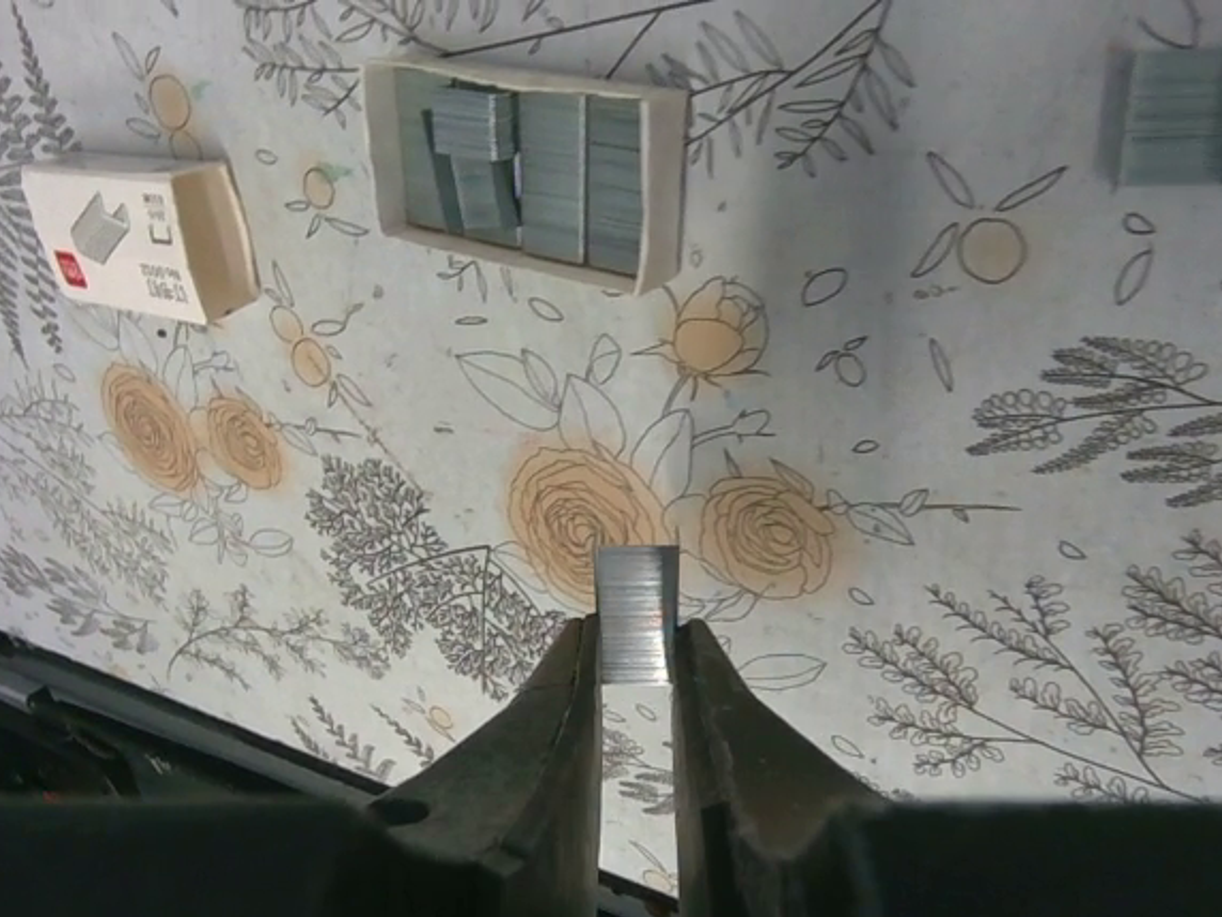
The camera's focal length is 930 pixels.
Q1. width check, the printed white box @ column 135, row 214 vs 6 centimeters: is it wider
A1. No

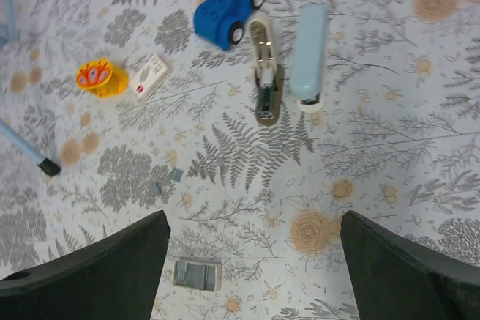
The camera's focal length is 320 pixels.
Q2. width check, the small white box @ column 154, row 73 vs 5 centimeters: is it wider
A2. No

